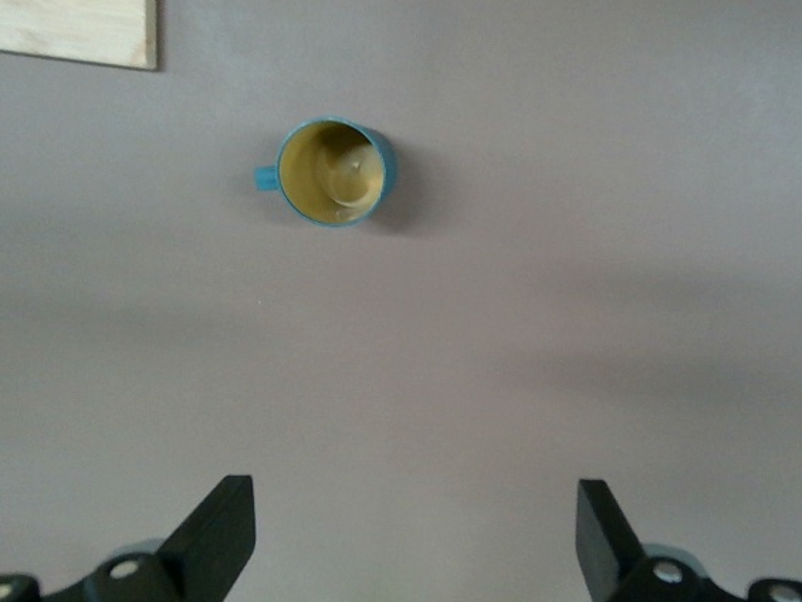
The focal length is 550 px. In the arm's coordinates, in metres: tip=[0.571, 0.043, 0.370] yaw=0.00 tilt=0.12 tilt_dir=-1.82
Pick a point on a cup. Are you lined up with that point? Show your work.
Cup: pixel (332, 171)
Where the gripper would land: (453, 263)
Error right in the picture ≈ -0.110 m
Error up in the picture ≈ 0.088 m
Picture right, in the arm's axes = (cos(yaw), sin(yaw)) = (cos(0.00), sin(0.00)) = (1.000, 0.000)
Picture up, in the arm's axes = (-sin(yaw), cos(yaw)) = (0.000, 1.000)
Move = error right * picture right + error up * picture up = -0.110 * (1.000, 0.000) + 0.088 * (0.000, 1.000) = (-0.110, 0.088) m
Goal = tip + move = (0.571, 0.043) + (-0.110, 0.088) = (0.461, 0.131) m
Distance to move = sqrt((-0.110)^2 + 0.088^2) = 0.141 m
Lined up (within 0.02 m)? 0.141 >= 0.02, so no
